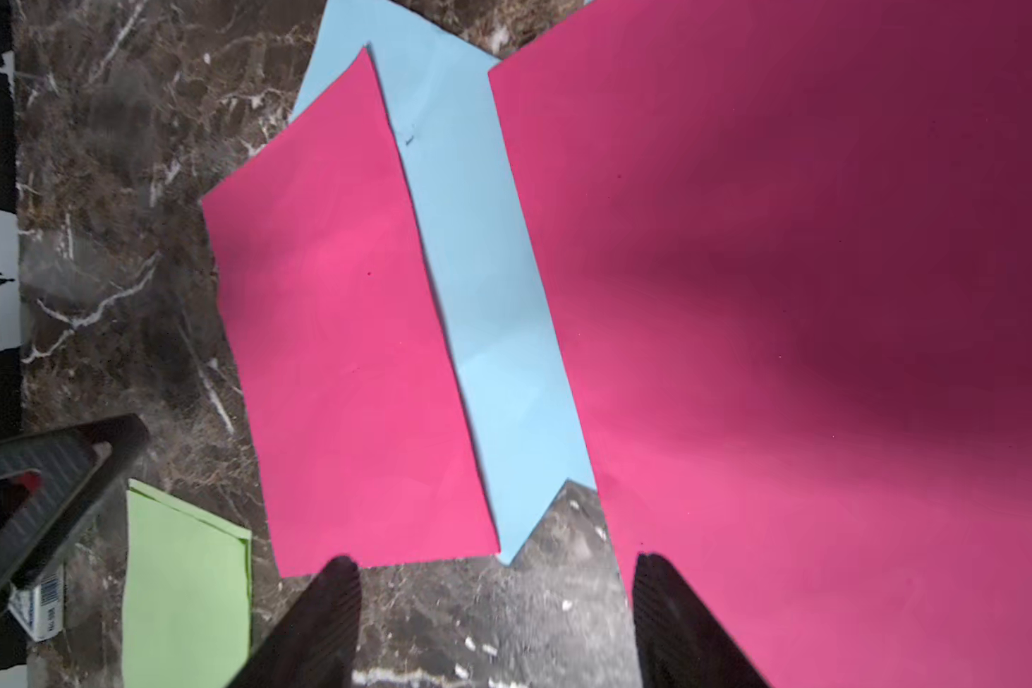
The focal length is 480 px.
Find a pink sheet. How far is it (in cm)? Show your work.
Position in the image: (373, 492)
Opposite edges: (280, 134), (390, 564)
Size in the image = sqrt((390 - 280)^2 + (564 - 134)^2) = 444 px
Real size ≈ 20.6 cm
Distance = focal length * real size / size in the image = 480 * 20.6 / 444 = 22.3 cm
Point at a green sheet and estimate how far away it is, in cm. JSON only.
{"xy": [185, 600], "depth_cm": 30.2}
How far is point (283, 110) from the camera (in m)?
0.250
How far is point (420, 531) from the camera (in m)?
0.202
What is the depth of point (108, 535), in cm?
36.3
